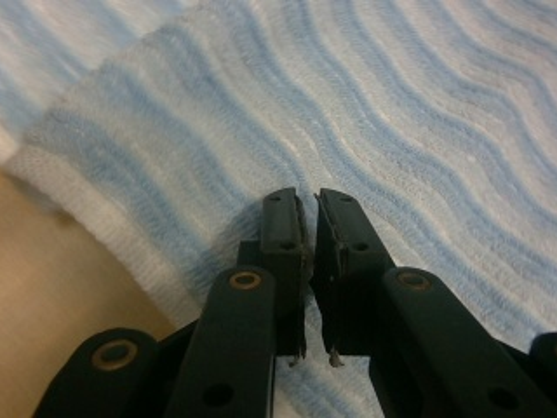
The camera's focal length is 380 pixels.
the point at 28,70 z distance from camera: 4.4 inches
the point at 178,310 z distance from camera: 3.5 inches
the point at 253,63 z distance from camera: 4.6 inches
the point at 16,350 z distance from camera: 3.6 inches
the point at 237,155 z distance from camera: 4.1 inches
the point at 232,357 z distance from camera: 2.2 inches
